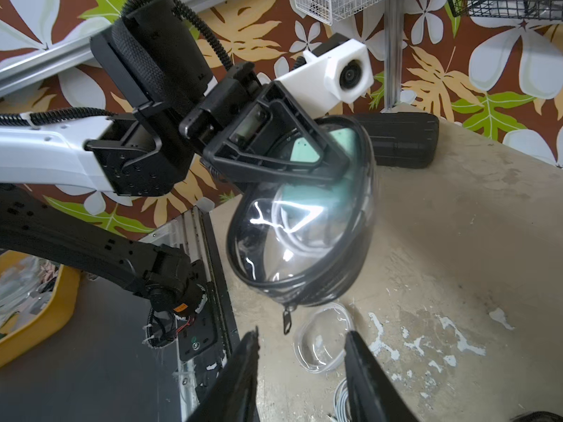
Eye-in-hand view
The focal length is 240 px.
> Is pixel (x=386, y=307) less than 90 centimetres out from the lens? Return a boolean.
true
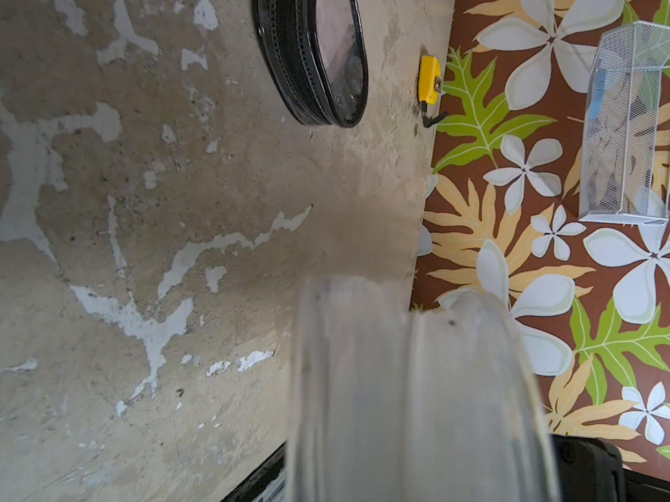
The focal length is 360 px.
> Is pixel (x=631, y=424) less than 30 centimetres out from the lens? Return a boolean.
false
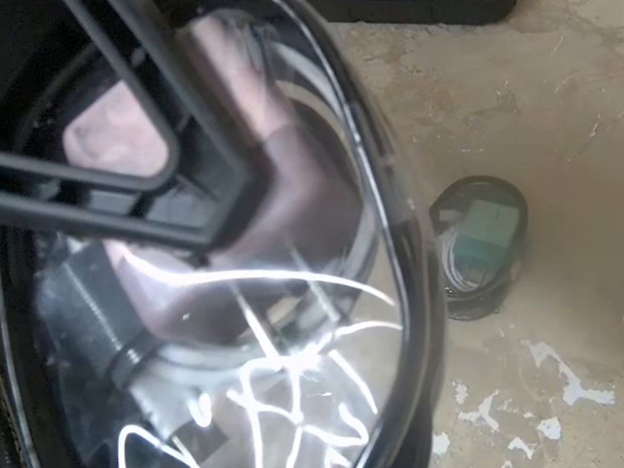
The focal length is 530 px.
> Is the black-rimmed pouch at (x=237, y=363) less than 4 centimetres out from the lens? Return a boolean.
false
